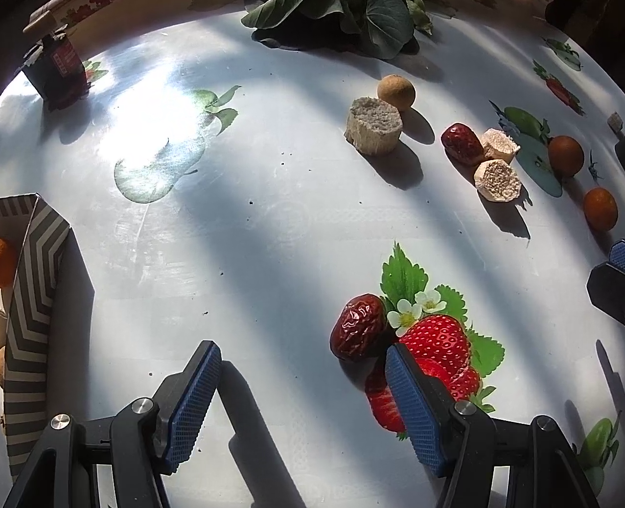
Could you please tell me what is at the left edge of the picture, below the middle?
An open box with a zigzag pattern
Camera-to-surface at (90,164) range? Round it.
0.16 m
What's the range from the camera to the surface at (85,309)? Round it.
0.12 m
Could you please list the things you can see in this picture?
Red dates, small round fruits, pale chunks, a wooden ball, a patterned box, a dark jar, leaves, gripper fingers
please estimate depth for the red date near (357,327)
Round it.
0.11 m
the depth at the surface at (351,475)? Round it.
0.10 m
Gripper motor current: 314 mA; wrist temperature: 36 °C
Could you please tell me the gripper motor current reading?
314 mA
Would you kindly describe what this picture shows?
A robot gripper reaches over a sunlit table covered with a fruit-patterned surface, where dried red dates, small round items and pale chunks are scattered near a zigzag-patterned box.
